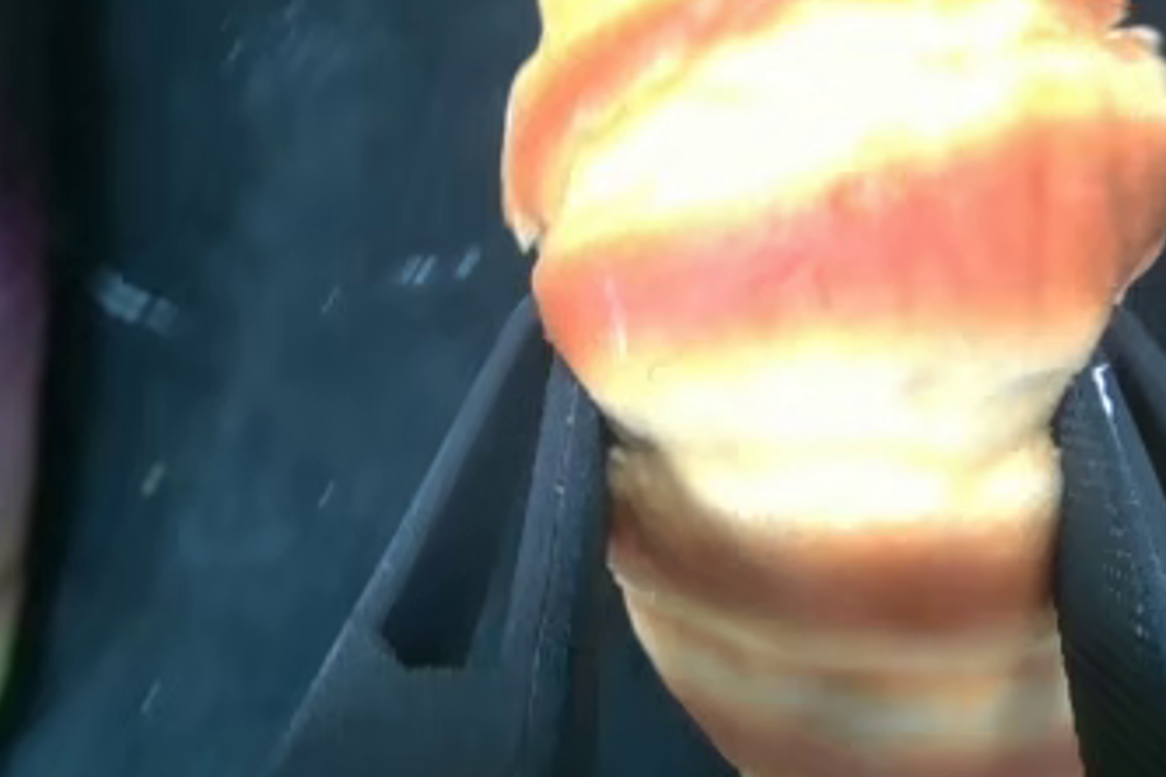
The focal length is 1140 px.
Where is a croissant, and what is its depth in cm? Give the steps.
Position in the image: (852, 127)
Edge pixels: (532, 273), (1074, 370)
Span in pixels = √((1074 - 532)² + (370 - 273)²) = 551 px
True span ≈ 4.6 cm
Distance = focal length × true span / span in pixels = 1140 × 4.6 / 551 = 9.5 cm
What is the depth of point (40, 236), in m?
0.12
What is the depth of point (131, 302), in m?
0.13
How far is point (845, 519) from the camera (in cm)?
9.5
